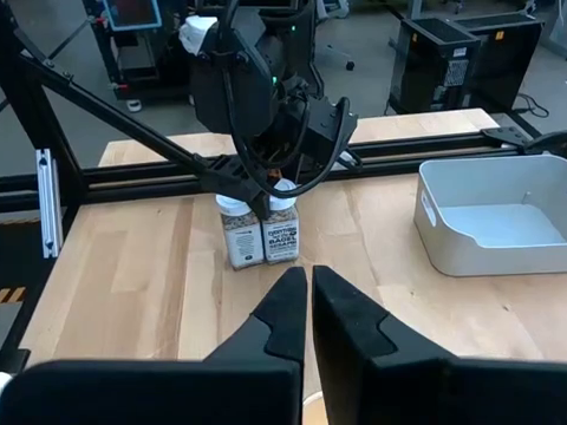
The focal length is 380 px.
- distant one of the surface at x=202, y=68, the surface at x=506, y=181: the surface at x=506, y=181
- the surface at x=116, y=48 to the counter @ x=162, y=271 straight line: 2.479 meters
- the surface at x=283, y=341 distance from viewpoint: 0.063 meters
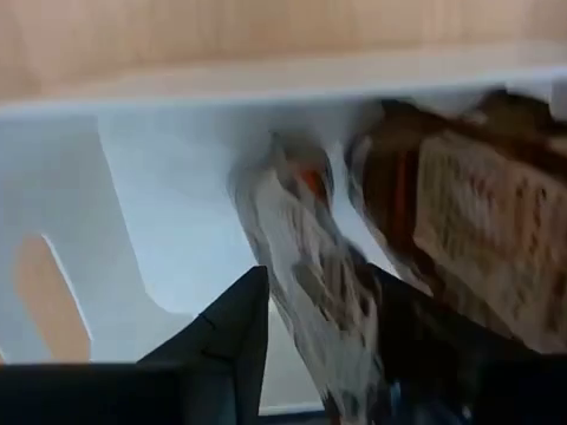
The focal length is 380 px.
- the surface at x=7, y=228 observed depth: 0.098 meters
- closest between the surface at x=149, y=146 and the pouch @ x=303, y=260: the pouch @ x=303, y=260
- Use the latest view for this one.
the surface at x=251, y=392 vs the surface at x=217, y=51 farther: the surface at x=217, y=51
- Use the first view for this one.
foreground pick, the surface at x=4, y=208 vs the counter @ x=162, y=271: the counter @ x=162, y=271
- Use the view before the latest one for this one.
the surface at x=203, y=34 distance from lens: 0.262 meters
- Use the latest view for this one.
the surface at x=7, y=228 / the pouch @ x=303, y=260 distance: 0.078 meters
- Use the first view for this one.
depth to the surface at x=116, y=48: 2.469 meters
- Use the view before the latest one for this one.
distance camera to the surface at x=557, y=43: 3.173 meters
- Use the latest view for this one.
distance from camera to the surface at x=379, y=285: 0.087 meters
